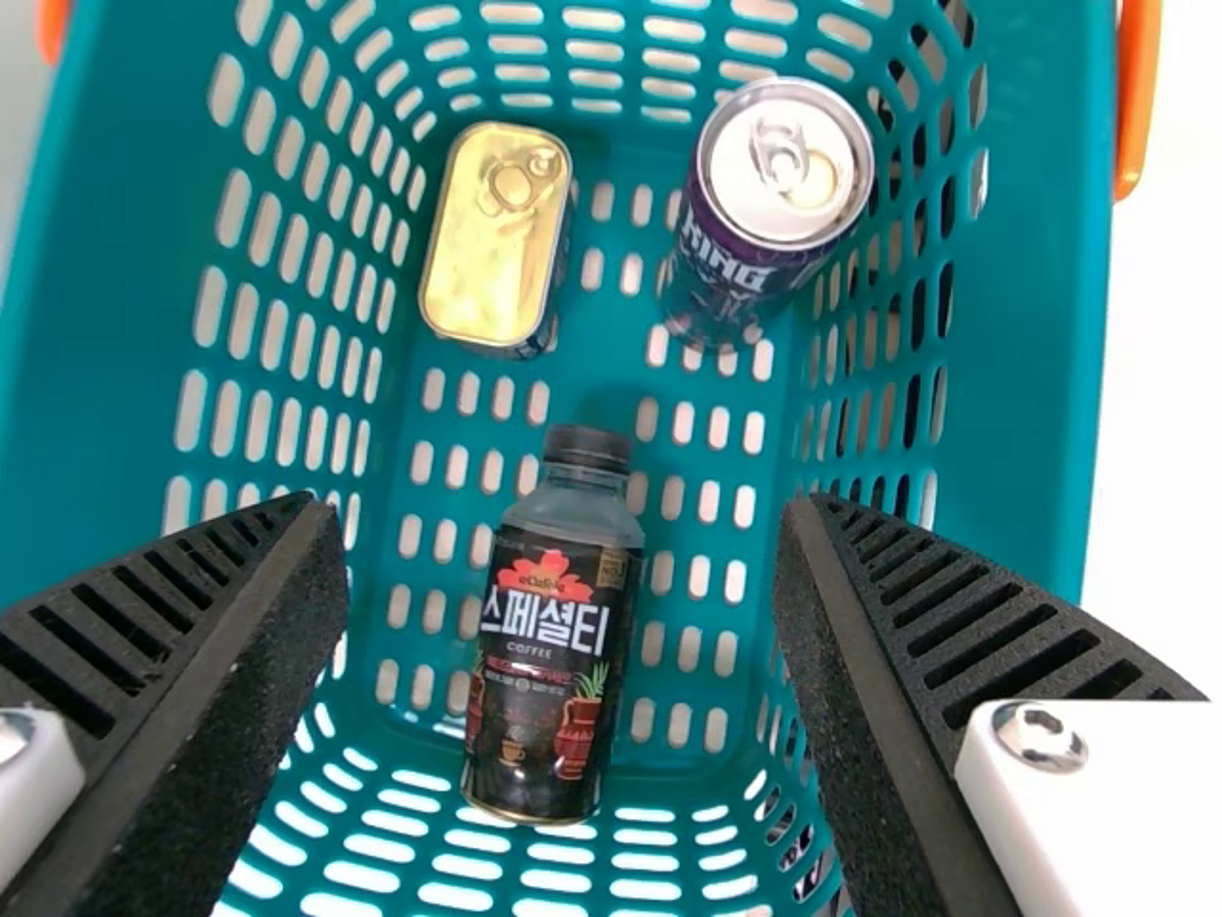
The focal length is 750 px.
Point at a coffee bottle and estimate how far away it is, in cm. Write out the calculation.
Location: (552, 640)
Endpoints: (521, 822), (589, 429)
Apparent size = sqrt((589 - 521)^2 + (822 - 429)^2) = 399 px
True size: about 16.2 cm
Distance = focal length * true size / apparent size = 750 * 16.2 / 399 = 30.5 cm
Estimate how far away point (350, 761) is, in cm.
32.9
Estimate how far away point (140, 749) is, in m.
0.069
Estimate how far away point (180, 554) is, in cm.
9.7
